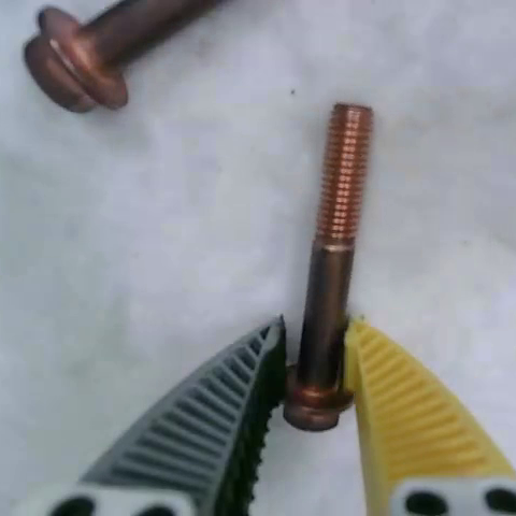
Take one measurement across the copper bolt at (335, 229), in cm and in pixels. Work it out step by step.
True span ≈ 7.2 cm
Opposite edges: (315, 430), (349, 104)
Apparent span = sqrt((349 - 315)^2 + (430 - 104)^2) = 328 px
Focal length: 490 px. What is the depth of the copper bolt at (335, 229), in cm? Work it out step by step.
Distance = focal length * true span / apparent span = 490 * 7.2 / 328 = 10.8 cm
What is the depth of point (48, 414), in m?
0.134
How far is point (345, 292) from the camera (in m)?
0.111
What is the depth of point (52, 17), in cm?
8.6
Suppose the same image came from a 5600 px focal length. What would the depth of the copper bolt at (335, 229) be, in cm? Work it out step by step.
Distance = focal length * true span / apparent span = 5600 * 7.2 / 328 = 122.9 cm
